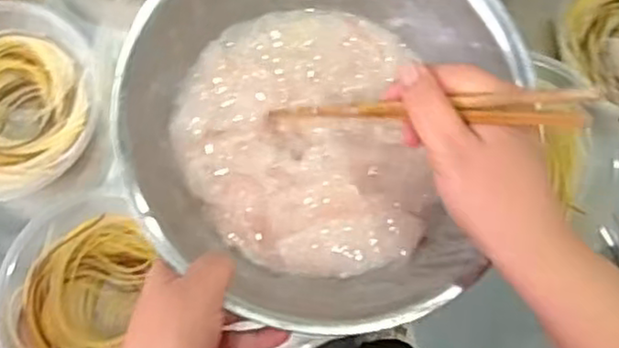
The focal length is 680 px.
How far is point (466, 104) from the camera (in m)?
0.39
